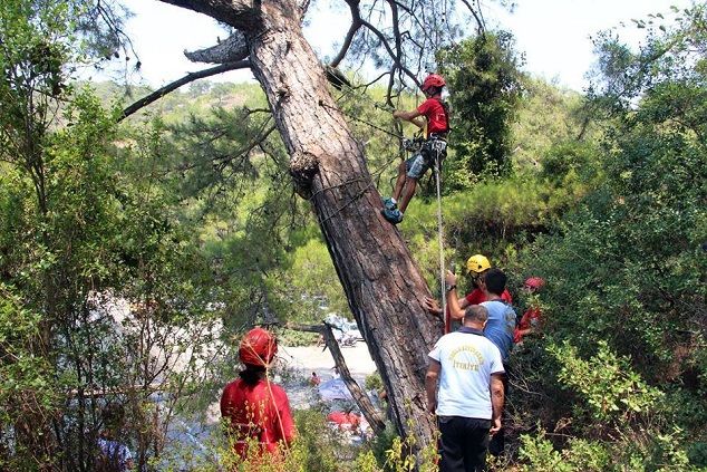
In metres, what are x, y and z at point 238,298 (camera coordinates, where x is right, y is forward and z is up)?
(-0.60, 3.48, -0.33)

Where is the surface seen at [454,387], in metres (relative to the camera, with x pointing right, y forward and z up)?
(0.47, 3.08, -0.70)

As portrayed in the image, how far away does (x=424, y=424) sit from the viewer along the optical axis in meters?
3.49

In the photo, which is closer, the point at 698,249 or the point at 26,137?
the point at 26,137

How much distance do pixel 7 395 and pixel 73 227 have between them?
70 cm

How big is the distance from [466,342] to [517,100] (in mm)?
7075

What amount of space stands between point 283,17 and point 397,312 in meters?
2.53

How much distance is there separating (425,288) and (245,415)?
138 cm

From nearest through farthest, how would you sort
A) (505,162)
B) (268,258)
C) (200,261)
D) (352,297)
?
(200,261) → (352,297) → (268,258) → (505,162)

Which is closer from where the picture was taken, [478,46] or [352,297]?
[352,297]

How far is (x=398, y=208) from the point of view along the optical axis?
14.9 ft

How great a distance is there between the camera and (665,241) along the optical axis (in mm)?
3926

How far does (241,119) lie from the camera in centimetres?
749

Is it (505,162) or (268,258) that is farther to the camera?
(505,162)

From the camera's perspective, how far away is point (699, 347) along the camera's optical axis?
358 centimetres

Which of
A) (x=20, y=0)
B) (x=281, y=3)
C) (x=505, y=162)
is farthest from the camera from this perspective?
(x=505, y=162)

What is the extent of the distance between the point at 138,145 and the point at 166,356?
3.23ft

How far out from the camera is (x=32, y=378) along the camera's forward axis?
7.84 feet

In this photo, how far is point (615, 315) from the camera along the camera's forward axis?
12.8ft

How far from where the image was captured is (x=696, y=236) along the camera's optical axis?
347 centimetres

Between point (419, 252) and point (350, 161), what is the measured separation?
323cm

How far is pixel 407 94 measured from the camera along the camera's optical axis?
779 cm

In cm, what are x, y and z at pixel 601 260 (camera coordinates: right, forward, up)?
(161, 431, -16)
